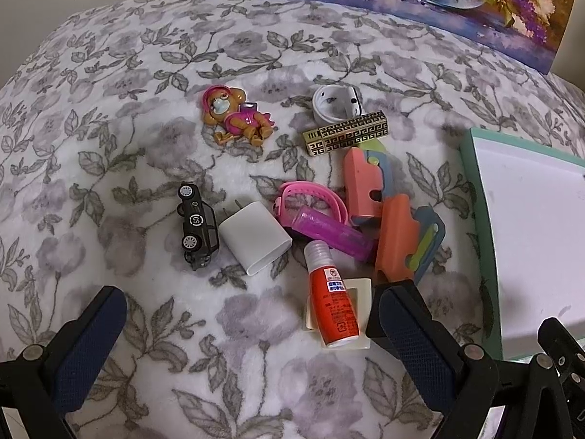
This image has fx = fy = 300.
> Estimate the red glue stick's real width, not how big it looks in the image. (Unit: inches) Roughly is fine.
1
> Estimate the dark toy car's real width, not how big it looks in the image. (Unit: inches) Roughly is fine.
1
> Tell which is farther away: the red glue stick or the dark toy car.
dark toy car
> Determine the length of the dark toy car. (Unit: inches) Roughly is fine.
3
